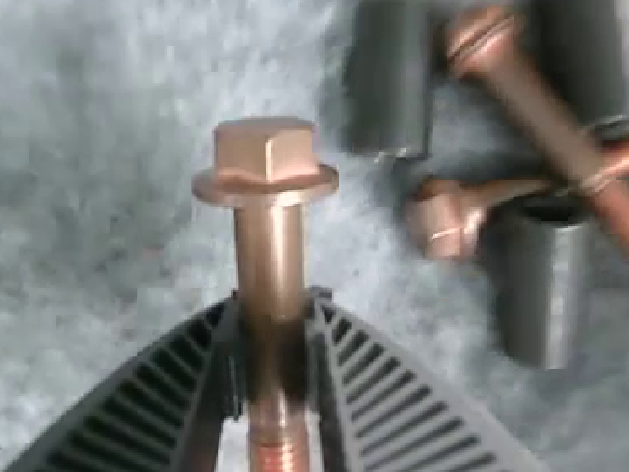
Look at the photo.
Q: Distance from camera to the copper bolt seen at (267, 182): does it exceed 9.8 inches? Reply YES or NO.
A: NO
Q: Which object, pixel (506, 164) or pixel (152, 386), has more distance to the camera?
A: pixel (506, 164)
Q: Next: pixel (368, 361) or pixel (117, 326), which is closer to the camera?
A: pixel (368, 361)
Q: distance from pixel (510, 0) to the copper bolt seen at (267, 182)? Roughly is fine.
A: 4 inches
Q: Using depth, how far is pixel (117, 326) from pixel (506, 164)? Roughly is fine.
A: 4 inches
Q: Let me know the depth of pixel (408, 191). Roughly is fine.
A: 7 inches
